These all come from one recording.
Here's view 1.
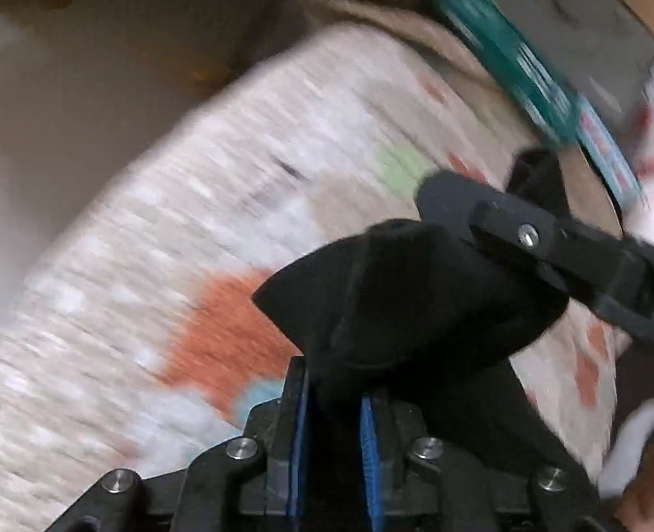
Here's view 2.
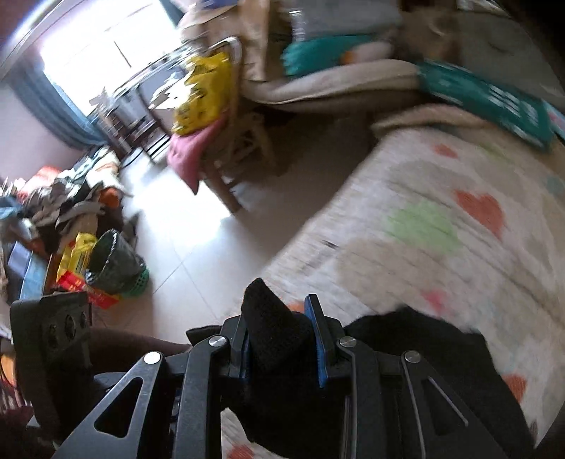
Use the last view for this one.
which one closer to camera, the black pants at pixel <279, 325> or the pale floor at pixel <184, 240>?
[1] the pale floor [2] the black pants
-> 2
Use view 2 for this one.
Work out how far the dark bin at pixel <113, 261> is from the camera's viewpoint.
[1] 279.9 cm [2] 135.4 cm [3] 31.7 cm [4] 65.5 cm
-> 4
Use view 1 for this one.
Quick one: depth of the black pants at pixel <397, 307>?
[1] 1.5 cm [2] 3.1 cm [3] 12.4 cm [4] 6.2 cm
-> 3
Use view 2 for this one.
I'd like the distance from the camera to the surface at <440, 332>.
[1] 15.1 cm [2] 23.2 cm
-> 1
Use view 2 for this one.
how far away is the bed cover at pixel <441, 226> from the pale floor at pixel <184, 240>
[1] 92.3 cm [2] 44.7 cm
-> 1
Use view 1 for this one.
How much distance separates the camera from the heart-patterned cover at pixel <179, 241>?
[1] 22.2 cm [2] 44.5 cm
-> 1
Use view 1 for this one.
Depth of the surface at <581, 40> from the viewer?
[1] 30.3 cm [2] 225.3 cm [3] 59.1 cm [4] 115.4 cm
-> 3
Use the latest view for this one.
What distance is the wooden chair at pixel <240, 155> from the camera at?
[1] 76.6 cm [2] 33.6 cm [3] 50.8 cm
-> 1
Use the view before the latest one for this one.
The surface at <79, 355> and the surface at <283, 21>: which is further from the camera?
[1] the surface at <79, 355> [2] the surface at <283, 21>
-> 2
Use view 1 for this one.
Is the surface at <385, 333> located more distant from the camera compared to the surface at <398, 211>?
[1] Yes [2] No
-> 2
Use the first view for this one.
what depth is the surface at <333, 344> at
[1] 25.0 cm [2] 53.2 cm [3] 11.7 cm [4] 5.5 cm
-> 3
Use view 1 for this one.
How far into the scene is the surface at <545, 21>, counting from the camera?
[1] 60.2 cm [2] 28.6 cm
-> 1
